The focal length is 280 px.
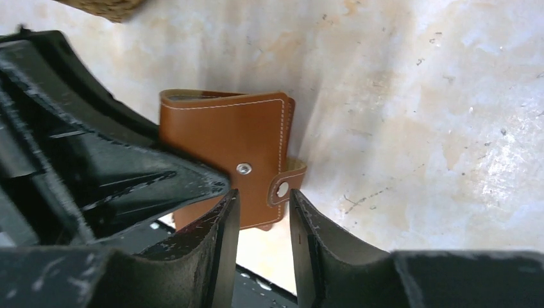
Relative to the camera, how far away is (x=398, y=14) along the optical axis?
149 millimetres

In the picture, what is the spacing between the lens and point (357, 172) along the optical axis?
0.176 metres

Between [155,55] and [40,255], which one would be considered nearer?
[40,255]

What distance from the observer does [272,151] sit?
16.7 centimetres

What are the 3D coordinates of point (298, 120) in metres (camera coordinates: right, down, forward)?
(0.018, -0.024, 0.187)

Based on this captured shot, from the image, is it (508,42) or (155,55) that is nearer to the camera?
(508,42)

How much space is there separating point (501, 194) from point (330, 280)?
0.142 metres

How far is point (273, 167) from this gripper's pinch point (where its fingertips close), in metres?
0.029

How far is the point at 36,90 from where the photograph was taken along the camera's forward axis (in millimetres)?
107

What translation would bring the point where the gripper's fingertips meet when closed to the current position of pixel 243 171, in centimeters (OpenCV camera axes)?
(-1.4, -1.1, 2.1)

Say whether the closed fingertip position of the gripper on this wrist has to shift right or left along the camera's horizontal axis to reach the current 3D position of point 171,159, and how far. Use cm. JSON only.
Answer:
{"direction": "left", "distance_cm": 5.0}

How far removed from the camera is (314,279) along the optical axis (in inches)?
2.61

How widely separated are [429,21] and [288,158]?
0.113 m

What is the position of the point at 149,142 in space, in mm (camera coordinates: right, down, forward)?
(-65, -7, 146)

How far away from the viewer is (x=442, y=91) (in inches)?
5.77

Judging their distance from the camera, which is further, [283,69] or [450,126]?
[283,69]

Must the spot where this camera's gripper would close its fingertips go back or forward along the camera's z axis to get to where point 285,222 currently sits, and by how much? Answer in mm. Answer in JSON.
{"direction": "forward", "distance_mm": 59}

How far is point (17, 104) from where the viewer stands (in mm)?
107

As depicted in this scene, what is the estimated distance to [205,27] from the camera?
0.205m

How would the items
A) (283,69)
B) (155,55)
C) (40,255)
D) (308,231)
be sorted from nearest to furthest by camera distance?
(40,255) < (308,231) < (283,69) < (155,55)

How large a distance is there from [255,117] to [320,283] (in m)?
0.104

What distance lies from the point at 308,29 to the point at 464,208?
138mm

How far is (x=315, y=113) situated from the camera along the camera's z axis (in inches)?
7.11

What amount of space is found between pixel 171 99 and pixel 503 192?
17.9 centimetres

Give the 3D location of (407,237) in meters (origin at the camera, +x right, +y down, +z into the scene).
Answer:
(0.084, 0.050, 0.170)

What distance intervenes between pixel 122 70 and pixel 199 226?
22.3 centimetres

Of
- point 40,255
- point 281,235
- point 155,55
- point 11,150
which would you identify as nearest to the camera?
point 40,255
